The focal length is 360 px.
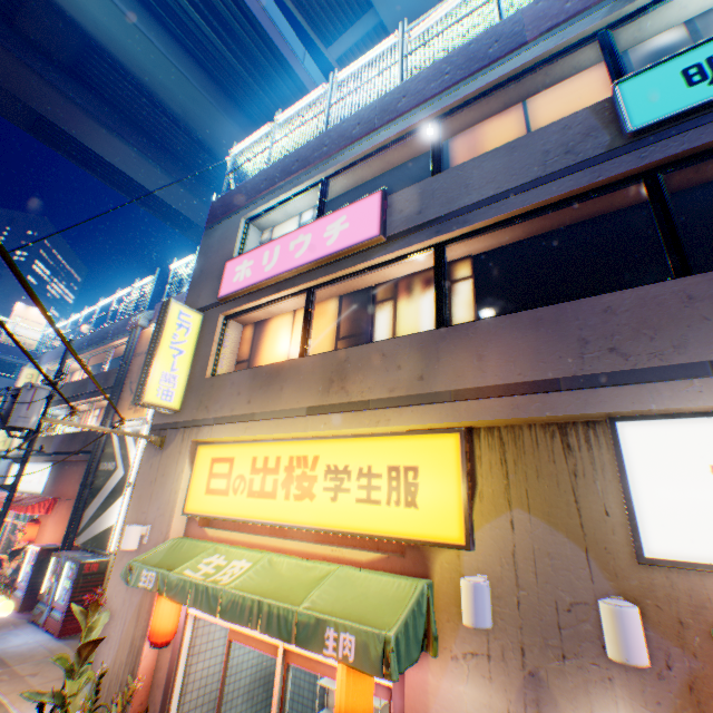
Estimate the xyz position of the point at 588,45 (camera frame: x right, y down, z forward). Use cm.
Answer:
(373, -501, 573)

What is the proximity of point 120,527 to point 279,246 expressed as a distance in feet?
38.5

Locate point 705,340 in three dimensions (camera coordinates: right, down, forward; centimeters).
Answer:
(339, -16, 346)

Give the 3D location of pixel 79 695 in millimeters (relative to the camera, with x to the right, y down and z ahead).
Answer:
(-4502, 5516, 5797)

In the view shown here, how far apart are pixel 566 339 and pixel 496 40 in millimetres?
6089

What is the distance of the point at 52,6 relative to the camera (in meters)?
16.1

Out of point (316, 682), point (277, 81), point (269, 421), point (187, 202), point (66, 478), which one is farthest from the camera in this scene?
point (187, 202)

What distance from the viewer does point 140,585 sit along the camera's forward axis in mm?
5668

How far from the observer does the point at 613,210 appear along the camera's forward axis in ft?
16.5

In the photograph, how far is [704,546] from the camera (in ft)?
10.1

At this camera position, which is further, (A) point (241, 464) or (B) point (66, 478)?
(B) point (66, 478)

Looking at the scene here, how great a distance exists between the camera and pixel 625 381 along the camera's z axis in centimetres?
370

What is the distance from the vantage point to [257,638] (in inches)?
214

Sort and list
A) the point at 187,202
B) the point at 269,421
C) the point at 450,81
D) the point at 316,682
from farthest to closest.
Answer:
the point at 187,202, the point at 316,682, the point at 450,81, the point at 269,421

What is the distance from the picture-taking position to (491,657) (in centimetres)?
375

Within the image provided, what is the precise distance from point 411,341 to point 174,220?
32669mm

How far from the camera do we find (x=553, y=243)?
17.5 feet

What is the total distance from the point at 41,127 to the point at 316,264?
29.2m

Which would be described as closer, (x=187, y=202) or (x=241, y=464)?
(x=241, y=464)

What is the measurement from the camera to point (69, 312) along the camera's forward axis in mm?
78062

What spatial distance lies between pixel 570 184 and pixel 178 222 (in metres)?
33.6

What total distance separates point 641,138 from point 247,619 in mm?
7738

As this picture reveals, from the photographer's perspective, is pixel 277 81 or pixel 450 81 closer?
pixel 450 81
